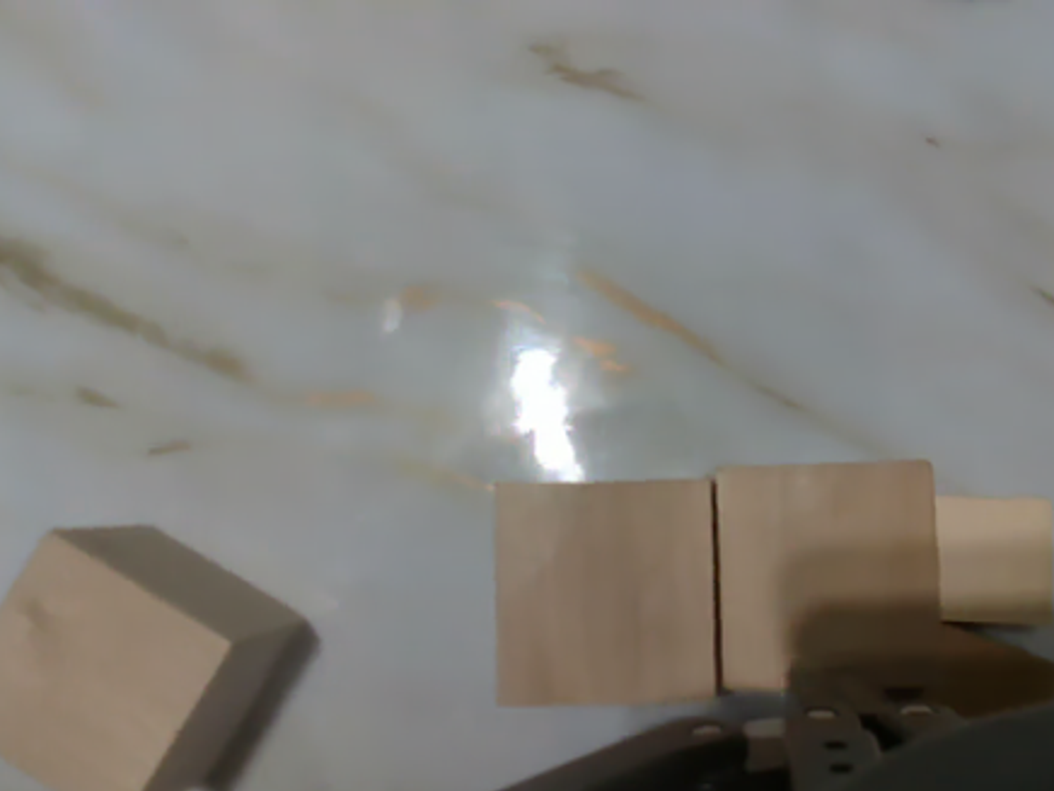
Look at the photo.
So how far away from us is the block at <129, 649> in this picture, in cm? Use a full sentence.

Relative to the camera, the block at <129, 649> sits at a depth of 24.1 cm.

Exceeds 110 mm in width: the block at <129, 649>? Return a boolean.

false

